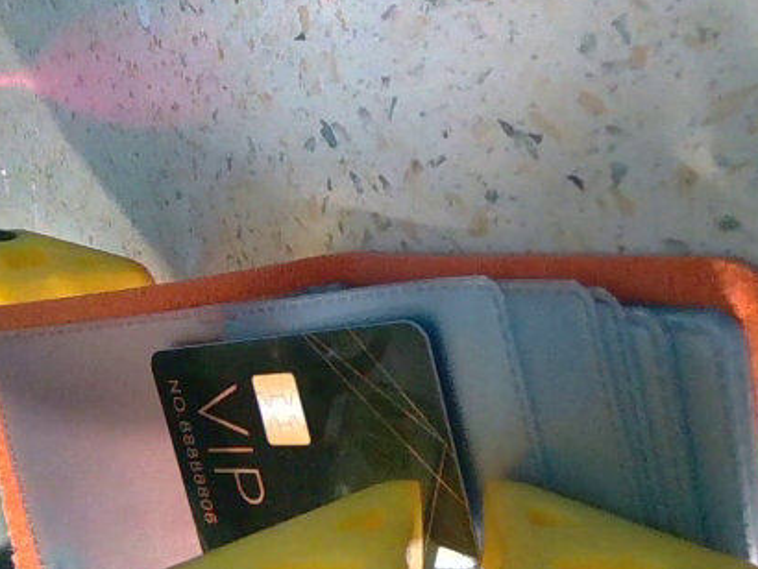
Q1. Please say distance from gripper finger tip until the black credit card at (320, 425).
A1. 2 cm

